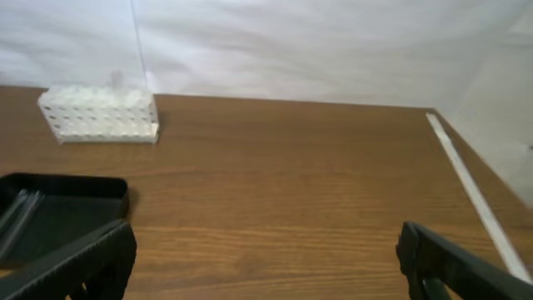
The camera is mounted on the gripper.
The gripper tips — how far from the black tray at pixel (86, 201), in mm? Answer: 428 mm
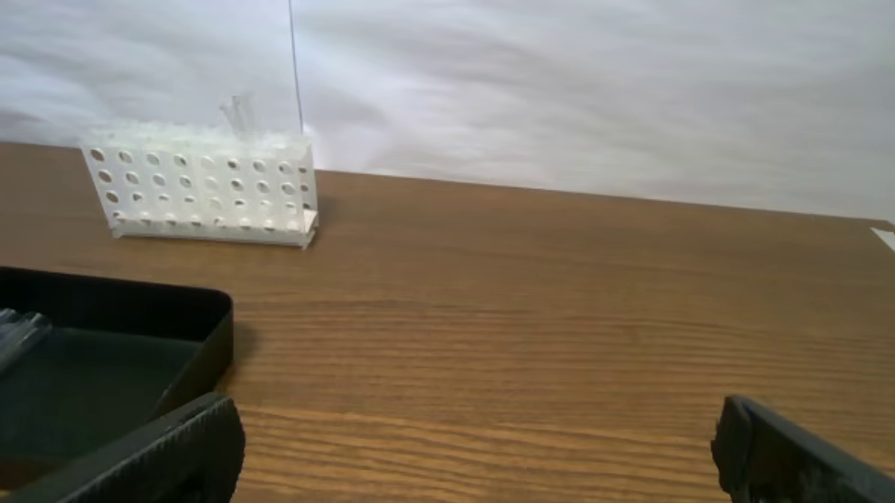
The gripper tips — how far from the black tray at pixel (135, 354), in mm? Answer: 328 mm
